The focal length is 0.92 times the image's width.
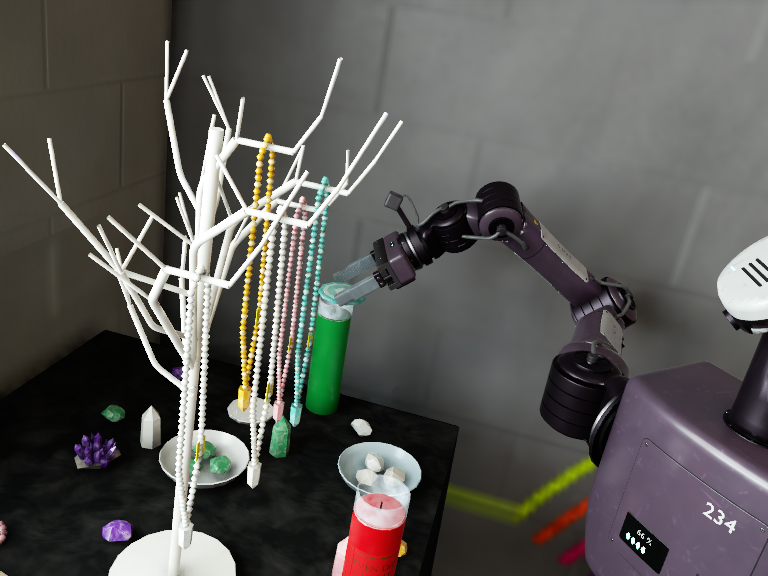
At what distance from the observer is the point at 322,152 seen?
1412 millimetres

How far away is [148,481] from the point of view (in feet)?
3.329

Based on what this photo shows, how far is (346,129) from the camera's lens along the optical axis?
1383 millimetres

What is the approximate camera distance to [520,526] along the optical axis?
1.609 metres

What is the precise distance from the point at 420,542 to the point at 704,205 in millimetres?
782

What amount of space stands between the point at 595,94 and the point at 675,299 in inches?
16.40

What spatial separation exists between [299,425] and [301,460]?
94 mm

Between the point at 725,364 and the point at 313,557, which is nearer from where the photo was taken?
the point at 313,557

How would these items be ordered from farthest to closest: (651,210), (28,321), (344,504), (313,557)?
(651,210), (28,321), (344,504), (313,557)

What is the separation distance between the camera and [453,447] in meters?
1.208

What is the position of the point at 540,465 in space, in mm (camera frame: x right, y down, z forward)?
(341, 387, 1541)

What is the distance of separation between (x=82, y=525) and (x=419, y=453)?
521 mm

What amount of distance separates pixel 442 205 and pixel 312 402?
411 millimetres

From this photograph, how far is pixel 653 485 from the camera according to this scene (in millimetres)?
810

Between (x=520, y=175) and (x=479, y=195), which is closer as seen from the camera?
(x=479, y=195)

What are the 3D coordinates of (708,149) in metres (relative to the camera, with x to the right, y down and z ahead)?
(0.568, -0.243, 1.238)

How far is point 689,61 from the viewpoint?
3.928 ft

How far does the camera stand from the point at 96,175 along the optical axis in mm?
1274

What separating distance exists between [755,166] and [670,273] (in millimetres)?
235

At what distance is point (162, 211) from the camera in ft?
5.043

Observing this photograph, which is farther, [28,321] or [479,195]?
[28,321]

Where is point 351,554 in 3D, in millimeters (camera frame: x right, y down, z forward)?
(-35, 288, 763)

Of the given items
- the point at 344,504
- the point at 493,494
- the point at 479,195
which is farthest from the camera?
the point at 493,494
